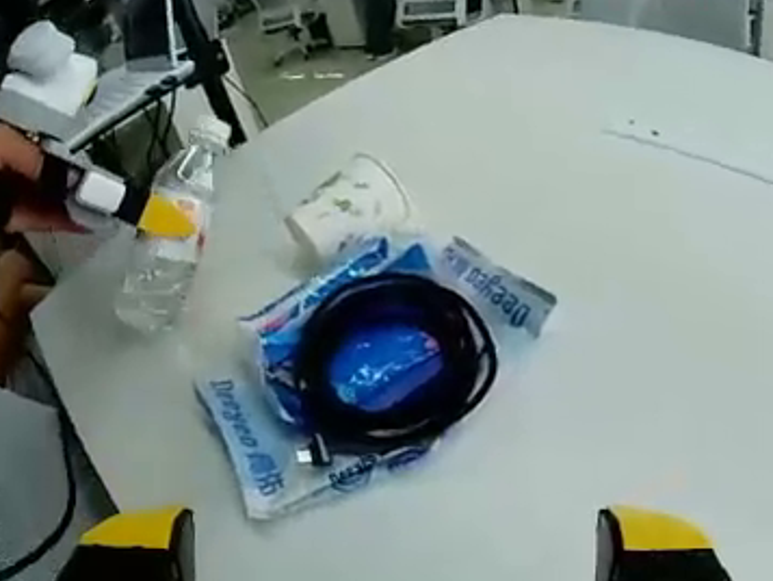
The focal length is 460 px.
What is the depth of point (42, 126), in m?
0.22
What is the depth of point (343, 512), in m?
0.23
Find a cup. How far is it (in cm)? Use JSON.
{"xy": [358, 204], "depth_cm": 33.7}
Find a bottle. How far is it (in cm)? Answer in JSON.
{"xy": [161, 269], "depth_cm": 30.7}
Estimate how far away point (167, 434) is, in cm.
28.1
